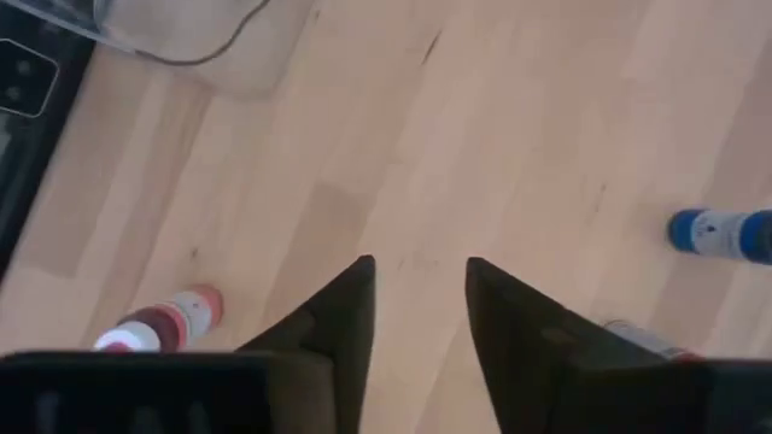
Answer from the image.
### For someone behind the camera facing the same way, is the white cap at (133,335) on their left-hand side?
Yes

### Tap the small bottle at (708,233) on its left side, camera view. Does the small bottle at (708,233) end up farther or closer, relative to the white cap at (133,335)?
Farther

